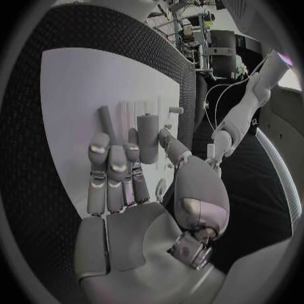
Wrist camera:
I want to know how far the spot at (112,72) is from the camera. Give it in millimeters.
108 mm, roughly.
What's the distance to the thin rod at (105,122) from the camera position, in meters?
0.117 m, roughly.
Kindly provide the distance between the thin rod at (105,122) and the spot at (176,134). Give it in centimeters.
Around 29.2 cm.
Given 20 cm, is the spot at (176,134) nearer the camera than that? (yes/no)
no
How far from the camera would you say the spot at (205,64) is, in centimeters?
That's 78.1 cm.
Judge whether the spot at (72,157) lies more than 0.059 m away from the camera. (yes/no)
yes
